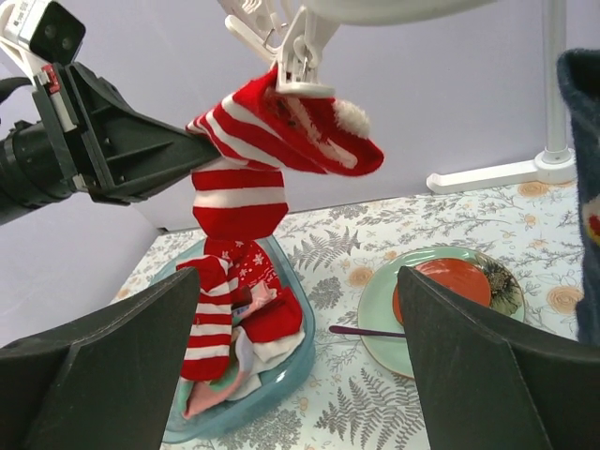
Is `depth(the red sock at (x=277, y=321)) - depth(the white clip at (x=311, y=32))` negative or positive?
Positive
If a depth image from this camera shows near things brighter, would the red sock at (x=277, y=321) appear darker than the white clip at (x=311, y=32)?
Yes
